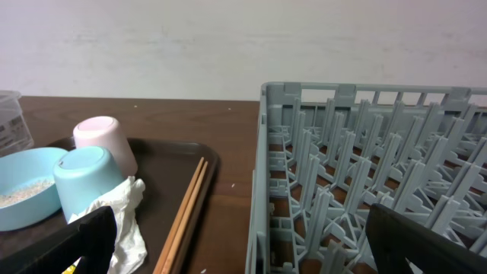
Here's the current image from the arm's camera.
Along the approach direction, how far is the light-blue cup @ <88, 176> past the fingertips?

13 cm.

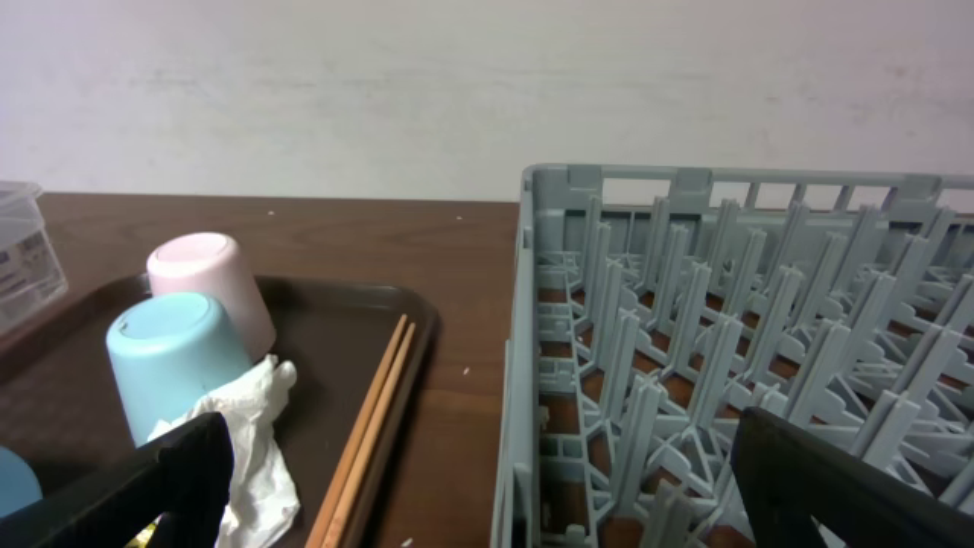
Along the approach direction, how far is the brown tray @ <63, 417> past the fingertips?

17 cm.

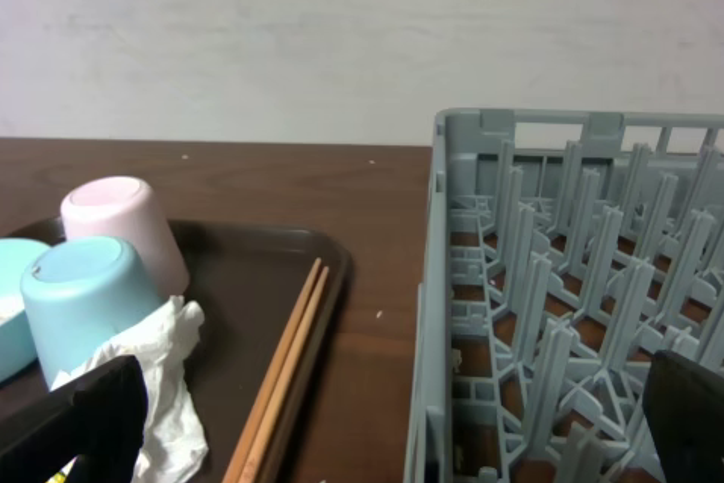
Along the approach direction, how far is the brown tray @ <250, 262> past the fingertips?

28 cm.

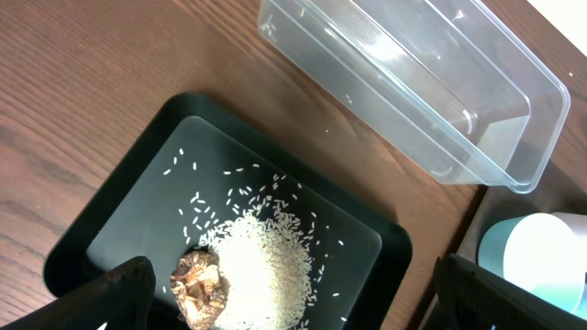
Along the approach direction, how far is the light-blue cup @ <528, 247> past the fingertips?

20 cm.

